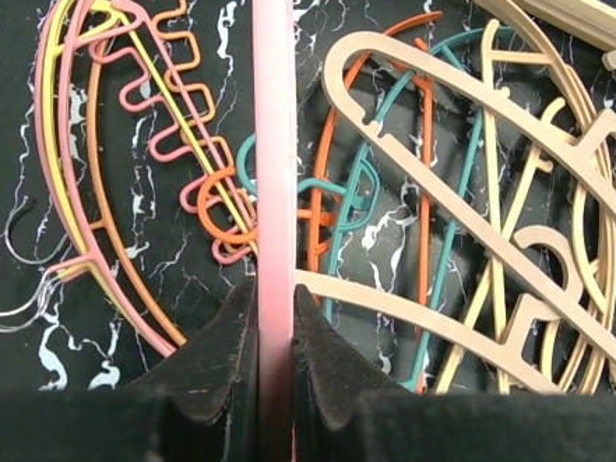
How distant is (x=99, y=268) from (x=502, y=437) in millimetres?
386

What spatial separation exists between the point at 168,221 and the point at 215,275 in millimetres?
59

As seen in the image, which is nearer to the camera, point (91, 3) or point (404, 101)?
point (91, 3)

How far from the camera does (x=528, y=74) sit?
499 millimetres

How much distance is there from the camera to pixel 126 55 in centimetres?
43.3

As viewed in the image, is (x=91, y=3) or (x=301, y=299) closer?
(x=301, y=299)

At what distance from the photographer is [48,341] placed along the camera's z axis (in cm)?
42.0

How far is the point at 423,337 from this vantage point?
430 millimetres

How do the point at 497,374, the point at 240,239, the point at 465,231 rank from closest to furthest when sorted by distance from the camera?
the point at 240,239, the point at 497,374, the point at 465,231

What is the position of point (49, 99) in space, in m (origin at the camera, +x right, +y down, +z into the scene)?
(-0.196, -0.100, 0.403)

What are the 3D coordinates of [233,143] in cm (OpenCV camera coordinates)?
(-6.2, -7.4, 45.5)

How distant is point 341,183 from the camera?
46.6cm

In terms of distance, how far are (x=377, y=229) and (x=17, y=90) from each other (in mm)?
320

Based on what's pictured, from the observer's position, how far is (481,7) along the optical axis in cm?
49.9

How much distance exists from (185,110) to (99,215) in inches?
4.35

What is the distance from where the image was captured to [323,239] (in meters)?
0.441

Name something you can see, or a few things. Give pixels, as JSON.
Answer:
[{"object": "thin pink hanger", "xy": [273, 90]}]

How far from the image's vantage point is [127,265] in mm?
423
